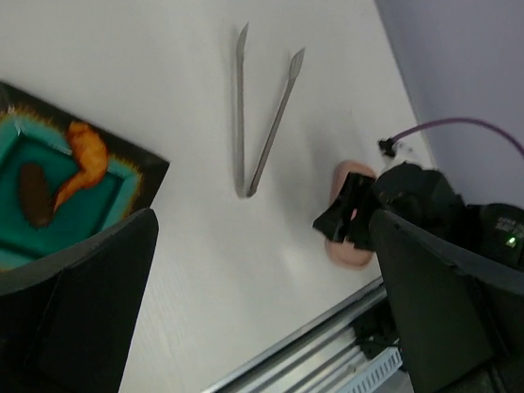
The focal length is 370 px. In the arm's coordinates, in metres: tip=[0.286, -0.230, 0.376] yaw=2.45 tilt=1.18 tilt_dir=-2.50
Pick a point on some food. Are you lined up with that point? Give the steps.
Food: at (35, 191)
Where the gripper would land if it went straight down: (122, 248)
Gap right in the image ≈ -0.100 m
Gap up in the image ≈ 0.055 m
Image right, in the arm's axes = (cos(yaw), sin(yaw)) = (cos(2.45), sin(2.45)) = (-0.770, 0.638)
Image up, in the arm's axes = (-sin(yaw), cos(yaw)) = (-0.638, -0.770)
Move = gap right × image right + gap up × image up = -0.100 × (-0.770, 0.638) + 0.055 × (-0.638, -0.770) = (0.042, -0.106) m
New position = tip + move = (0.286, -0.230) + (0.042, -0.106) = (0.328, -0.336) m
Length of the move = √(0.042² + (-0.106)²) = 0.114 m
Lined up (within 0.02 m)? 0.114 ≥ 0.02, so no
